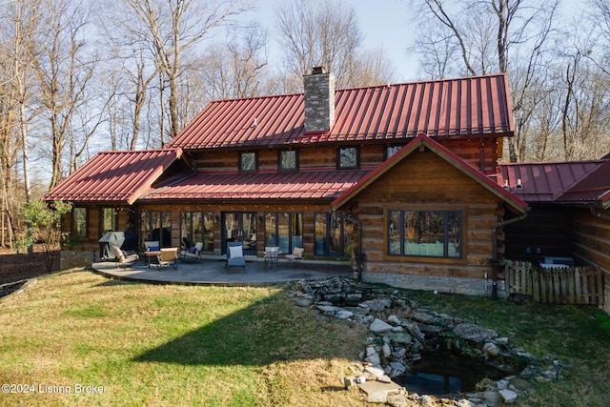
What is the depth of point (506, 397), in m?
7.062
